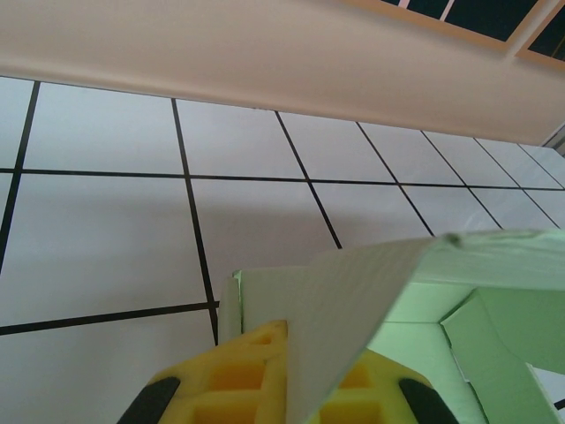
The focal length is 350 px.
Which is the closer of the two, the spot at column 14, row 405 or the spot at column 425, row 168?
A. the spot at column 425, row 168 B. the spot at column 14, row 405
B
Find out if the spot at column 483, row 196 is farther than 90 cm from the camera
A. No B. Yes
A
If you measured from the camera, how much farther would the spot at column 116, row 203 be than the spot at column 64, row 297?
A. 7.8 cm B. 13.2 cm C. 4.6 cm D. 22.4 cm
C
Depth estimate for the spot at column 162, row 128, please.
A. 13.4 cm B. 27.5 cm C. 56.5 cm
B
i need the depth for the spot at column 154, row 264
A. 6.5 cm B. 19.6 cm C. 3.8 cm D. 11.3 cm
B
